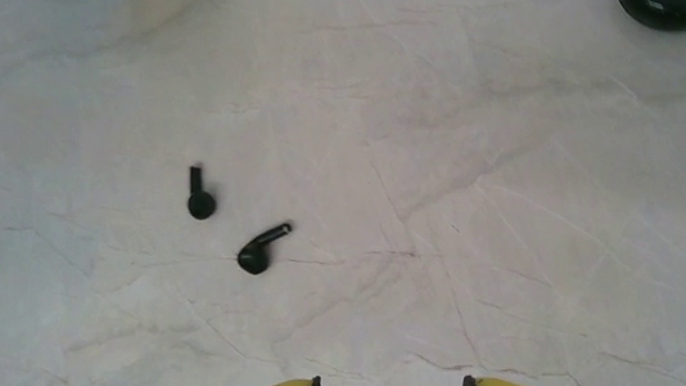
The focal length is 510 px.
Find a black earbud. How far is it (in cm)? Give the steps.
Pixel: (253, 257)
Edge pixels: (246, 271), (274, 228)
Size in pixels = sqrt((274 - 246)^2 + (271 - 228)^2) = 51 px
Actual size ≈ 2.6 cm
Depth = focal length * actual size / size in pixels = 510 * 2.6 / 51 = 26.0 cm
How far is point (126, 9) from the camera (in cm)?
31.6
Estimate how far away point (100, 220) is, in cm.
30.8
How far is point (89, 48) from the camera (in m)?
0.33
